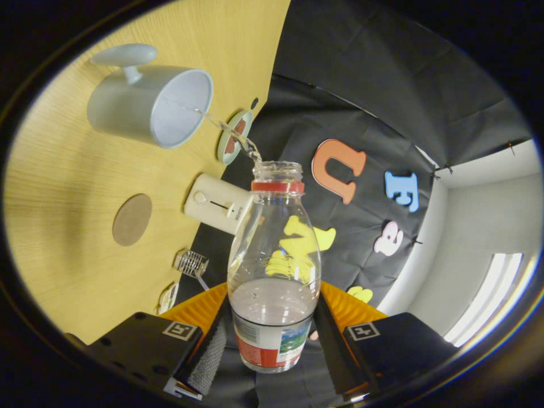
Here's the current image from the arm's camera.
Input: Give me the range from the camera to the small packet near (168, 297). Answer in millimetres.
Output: approx. 516 mm
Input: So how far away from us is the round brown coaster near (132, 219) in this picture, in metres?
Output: approx. 0.246 m
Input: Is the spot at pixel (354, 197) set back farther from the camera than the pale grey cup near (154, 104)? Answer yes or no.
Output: yes
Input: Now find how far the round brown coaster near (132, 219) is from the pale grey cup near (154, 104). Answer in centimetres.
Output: approx. 23.8 cm
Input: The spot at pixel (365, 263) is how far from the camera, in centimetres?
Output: approx. 100.8 cm
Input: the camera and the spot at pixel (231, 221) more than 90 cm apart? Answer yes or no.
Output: no
